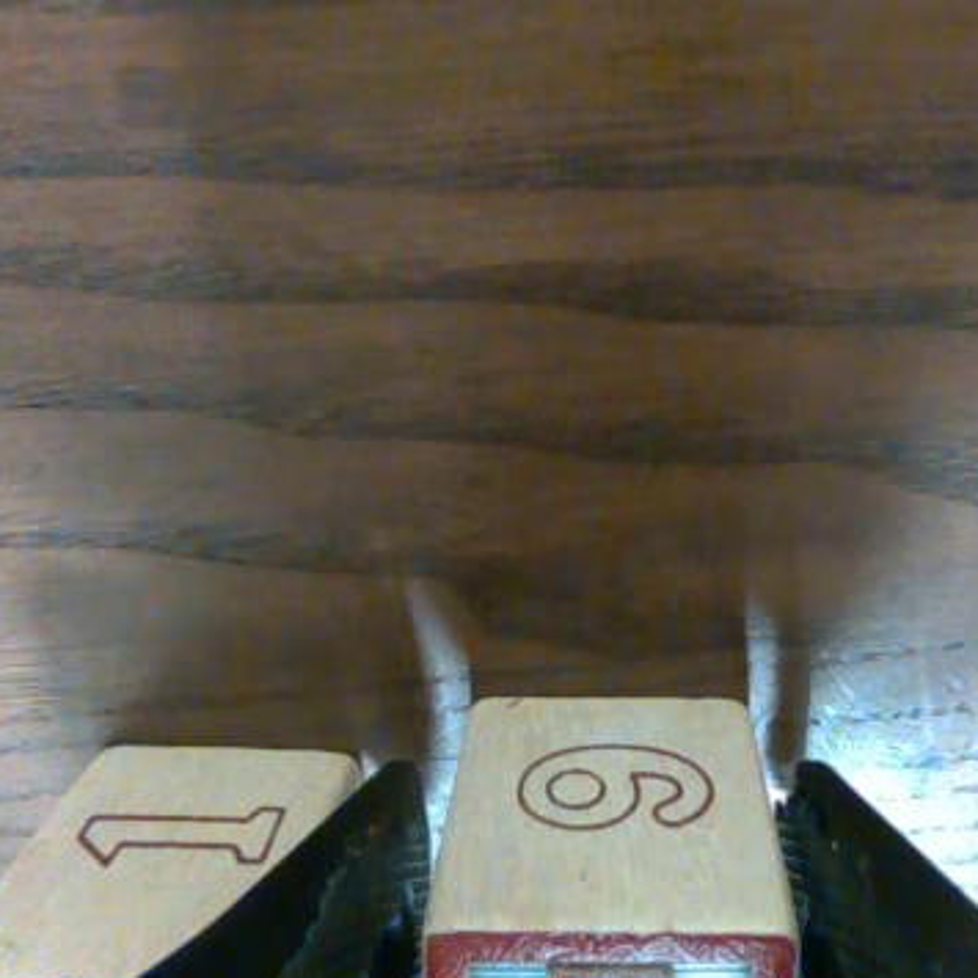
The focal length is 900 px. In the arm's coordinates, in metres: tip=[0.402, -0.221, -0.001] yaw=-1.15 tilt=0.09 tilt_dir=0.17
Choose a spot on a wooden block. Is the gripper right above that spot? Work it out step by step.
Wooden block: at (610, 885)
Spot straight below the gripper: (587, 781)
Error right in the picture ≈ 0.002 m
Error up in the picture ≈ 0.011 m (measured in the arm's xy plane; from this camera angle, the point appears below the landing spot)
Picture right, in the arm's axes = (cos(yaw), sin(yaw)) = (cos(-1.15), sin(-1.15)) = (0.408, -0.913)
Picture up, in the arm's axes = (-sin(yaw), cos(yaw)) = (0.913, 0.408)
Move = error right × picture right + error up × picture up = 0.002 × (0.408, -0.913) + 0.011 × (0.913, 0.408) = (0.011, 0.003) m
Goal = tip + move = (0.402, -0.221) + (0.011, 0.003) = (0.413, -0.218) m
Length of the move = √(0.011² + 0.003²) = 0.011 m
Lined up (within 0.02 m)? 0.011 < 0.02, so yes
